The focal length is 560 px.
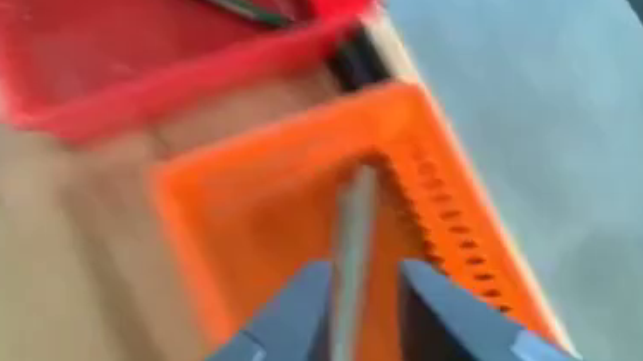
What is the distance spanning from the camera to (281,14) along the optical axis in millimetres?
276

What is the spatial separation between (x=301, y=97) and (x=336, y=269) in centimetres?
8.5

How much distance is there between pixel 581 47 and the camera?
1.39 m

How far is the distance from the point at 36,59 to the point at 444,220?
0.637 ft

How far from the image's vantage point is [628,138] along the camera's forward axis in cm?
133.3

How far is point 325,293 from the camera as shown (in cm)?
8.7

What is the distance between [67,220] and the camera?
9.24 inches

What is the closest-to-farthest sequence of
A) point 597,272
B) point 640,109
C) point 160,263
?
1. point 160,263
2. point 597,272
3. point 640,109

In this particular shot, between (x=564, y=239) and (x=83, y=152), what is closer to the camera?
(x=83, y=152)

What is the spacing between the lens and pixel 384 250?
0.838ft

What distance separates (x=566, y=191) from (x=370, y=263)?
44.22 inches

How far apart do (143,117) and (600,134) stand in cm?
130.5

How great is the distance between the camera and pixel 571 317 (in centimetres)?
115.3

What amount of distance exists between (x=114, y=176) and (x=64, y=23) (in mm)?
78

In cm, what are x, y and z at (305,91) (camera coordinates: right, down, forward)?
(-0.8, -4.3, 27.5)

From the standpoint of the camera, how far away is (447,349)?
75 mm

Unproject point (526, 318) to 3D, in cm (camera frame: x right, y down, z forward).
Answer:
(7.7, 5.2, 20.8)

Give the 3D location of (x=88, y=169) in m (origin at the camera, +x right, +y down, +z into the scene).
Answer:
(-0.102, -0.005, 0.243)

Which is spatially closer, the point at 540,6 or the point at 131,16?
the point at 131,16

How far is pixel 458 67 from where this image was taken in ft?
4.22

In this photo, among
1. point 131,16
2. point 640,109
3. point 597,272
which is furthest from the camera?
point 640,109

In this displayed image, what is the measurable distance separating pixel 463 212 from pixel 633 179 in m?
1.27

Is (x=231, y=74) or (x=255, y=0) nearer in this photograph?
(x=231, y=74)
